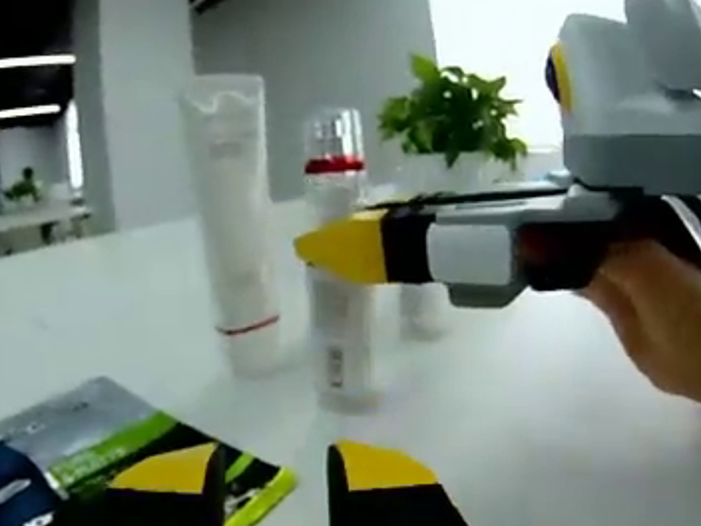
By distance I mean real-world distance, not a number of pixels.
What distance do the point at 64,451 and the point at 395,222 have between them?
189mm

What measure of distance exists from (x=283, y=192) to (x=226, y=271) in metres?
3.190

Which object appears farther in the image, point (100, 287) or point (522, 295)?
point (100, 287)

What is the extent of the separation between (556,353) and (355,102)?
2.756 m

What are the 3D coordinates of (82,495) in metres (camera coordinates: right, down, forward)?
(-0.108, 0.102, 0.133)

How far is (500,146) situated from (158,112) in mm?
2380

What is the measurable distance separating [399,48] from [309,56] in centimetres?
76.3

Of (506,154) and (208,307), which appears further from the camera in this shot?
(506,154)

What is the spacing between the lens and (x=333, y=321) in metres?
0.206

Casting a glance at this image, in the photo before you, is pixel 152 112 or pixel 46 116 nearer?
pixel 152 112

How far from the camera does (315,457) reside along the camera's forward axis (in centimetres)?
18.2

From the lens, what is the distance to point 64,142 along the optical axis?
3.982 m

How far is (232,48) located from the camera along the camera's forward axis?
333.4 cm

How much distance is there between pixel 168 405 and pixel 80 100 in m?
3.111

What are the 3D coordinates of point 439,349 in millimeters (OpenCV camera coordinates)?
(63, 60, 288)

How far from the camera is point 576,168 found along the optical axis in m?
0.137

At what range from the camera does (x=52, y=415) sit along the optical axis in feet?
0.613

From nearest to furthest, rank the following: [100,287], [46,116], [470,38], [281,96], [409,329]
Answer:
1. [409,329]
2. [100,287]
3. [470,38]
4. [281,96]
5. [46,116]

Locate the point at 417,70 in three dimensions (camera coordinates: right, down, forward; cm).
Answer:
(18.6, -48.1, 99.2)

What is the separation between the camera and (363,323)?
0.210 metres

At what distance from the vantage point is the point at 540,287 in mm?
143

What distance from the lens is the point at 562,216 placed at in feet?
0.416

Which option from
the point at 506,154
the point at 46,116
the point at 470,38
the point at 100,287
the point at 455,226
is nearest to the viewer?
the point at 455,226
